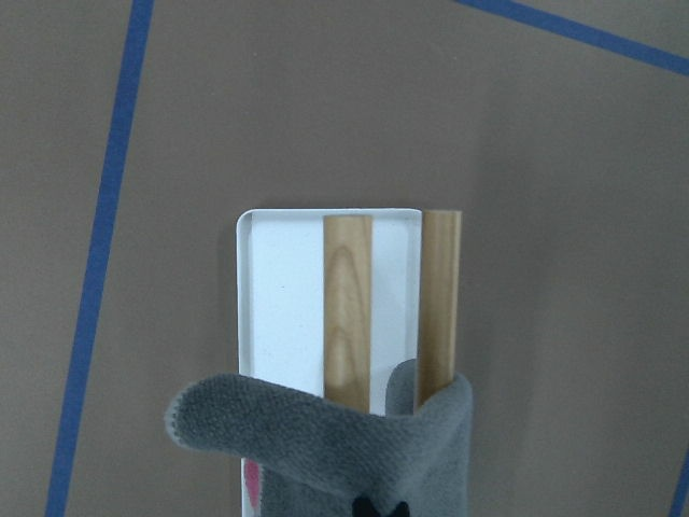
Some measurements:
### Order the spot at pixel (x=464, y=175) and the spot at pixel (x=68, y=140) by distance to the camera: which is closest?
The spot at pixel (x=68, y=140)

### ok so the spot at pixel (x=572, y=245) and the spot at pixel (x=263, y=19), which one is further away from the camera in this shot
The spot at pixel (x=572, y=245)

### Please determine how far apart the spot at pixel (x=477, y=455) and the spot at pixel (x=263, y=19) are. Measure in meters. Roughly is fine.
Roughly 0.28 metres

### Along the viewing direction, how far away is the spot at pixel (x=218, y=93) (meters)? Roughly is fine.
Roughly 0.26 metres

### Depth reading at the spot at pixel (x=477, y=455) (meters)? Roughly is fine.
Roughly 0.31 metres

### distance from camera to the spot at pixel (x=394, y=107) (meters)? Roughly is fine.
Roughly 0.28 metres

